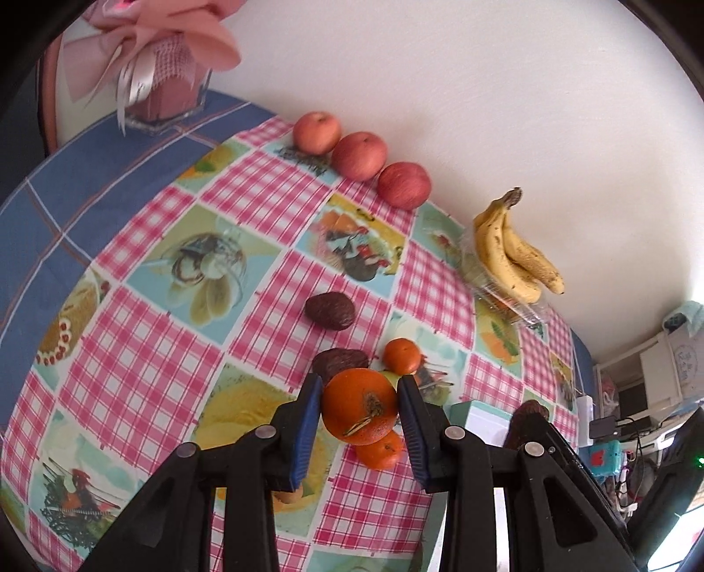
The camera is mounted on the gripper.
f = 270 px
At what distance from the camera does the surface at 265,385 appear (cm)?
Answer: Around 19.5 centimetres.
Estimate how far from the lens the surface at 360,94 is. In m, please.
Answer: Around 0.310 metres.
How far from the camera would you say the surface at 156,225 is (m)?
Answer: Around 0.199 metres.
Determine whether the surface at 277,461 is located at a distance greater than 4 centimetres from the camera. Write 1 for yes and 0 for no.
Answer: 1
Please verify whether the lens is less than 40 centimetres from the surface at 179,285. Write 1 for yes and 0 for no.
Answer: 1
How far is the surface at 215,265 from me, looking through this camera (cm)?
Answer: Around 21.5 centimetres.
